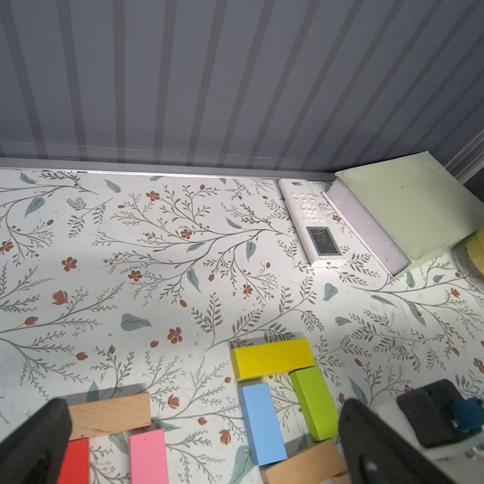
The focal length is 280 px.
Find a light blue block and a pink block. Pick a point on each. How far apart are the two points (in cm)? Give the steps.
Light blue block: at (266, 444), depth ≈ 25.4 cm
Pink block: at (148, 451), depth ≈ 23.3 cm
Gap in the image plane ≈ 10.2 cm
Depth gap = 25.4 − 23.3 = 2.1 cm
Straight-line distance = √(gap in the image plane² + depth gap²) = √(10.2² + 2.1²) = 10.4 cm
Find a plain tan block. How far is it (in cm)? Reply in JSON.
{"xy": [106, 417], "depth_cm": 23.9}
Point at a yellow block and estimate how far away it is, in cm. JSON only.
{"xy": [283, 356], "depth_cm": 30.5}
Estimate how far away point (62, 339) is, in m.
0.279
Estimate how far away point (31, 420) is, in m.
0.081
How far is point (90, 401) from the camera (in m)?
0.256
